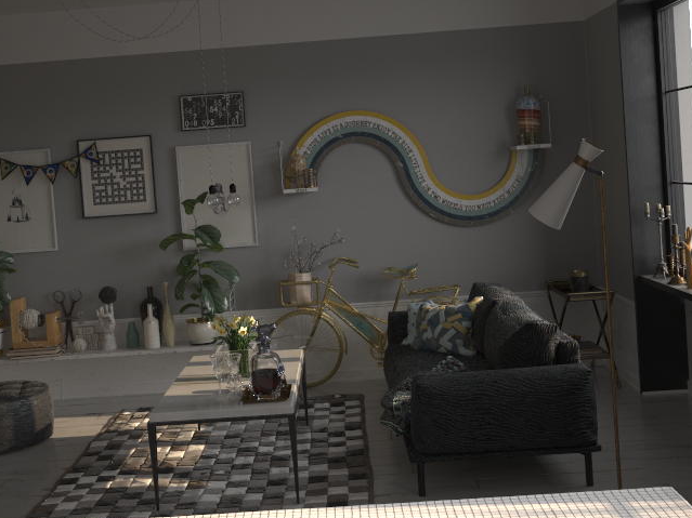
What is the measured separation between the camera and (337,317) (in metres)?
7.43

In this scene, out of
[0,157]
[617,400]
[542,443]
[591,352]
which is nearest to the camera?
[542,443]

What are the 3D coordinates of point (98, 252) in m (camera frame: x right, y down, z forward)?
(-1.92, -0.05, 7.36)

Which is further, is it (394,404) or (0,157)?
(0,157)

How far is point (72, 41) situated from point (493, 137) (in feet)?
10.9

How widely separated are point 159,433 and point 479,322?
7.10ft

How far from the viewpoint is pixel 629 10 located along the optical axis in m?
6.26

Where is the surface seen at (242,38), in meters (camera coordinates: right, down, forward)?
(-0.79, -1.69, 7.21)

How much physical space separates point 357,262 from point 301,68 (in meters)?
1.54

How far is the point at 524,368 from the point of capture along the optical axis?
4835mm

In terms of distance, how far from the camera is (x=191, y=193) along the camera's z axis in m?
7.30

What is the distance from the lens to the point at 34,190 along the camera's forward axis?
23.9 ft

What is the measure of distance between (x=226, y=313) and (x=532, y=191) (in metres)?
2.52

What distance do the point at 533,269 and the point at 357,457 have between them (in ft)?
8.53

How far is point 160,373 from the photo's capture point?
7.46 m

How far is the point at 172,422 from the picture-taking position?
4729 millimetres

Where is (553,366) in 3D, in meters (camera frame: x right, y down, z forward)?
(1.03, 0.53, 4.84)

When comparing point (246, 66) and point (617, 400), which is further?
point (246, 66)

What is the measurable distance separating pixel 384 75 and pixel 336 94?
1.31 ft

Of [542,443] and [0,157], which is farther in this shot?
[0,157]

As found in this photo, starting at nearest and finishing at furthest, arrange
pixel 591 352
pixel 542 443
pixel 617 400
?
pixel 542 443
pixel 617 400
pixel 591 352

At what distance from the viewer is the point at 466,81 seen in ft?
23.8

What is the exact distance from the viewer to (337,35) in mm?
7218
